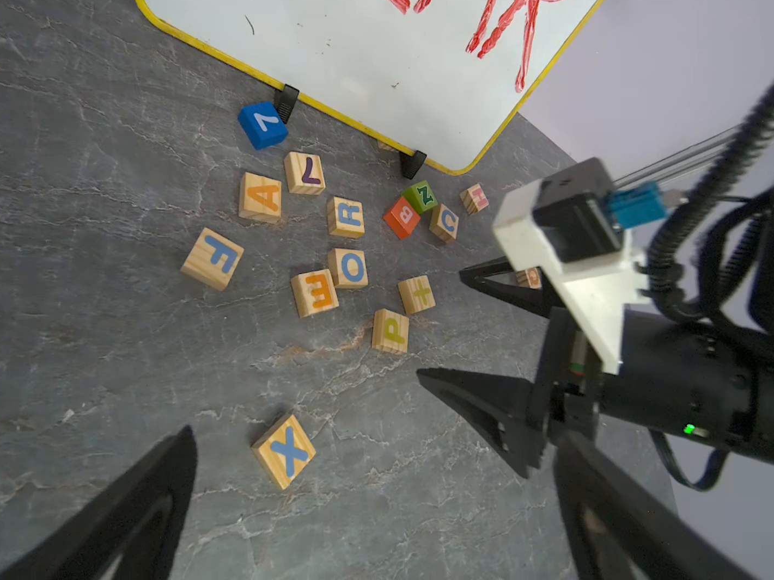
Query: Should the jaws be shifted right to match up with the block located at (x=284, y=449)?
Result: nope
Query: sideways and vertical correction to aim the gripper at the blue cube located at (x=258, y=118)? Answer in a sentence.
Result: Correction is 0.088 m to the left and 0.040 m up.
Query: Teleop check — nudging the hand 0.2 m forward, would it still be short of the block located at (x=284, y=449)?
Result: nope
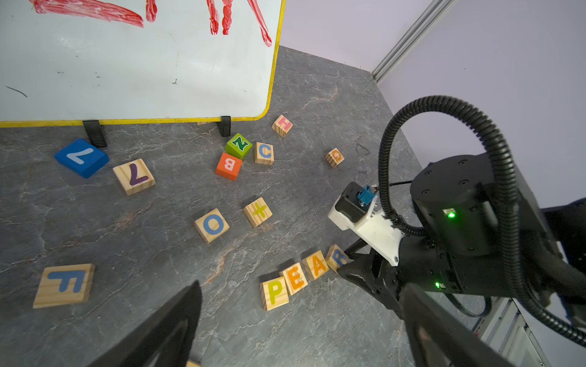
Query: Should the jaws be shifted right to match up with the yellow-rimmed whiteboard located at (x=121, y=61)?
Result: nope
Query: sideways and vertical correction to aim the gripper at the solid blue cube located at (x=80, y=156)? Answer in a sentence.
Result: Correction is 0.234 m to the left and 0.010 m up.
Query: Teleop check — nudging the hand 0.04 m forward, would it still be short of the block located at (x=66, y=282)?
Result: yep
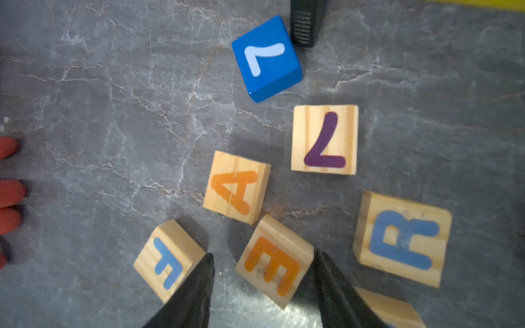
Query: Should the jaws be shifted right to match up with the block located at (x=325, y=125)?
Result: yep
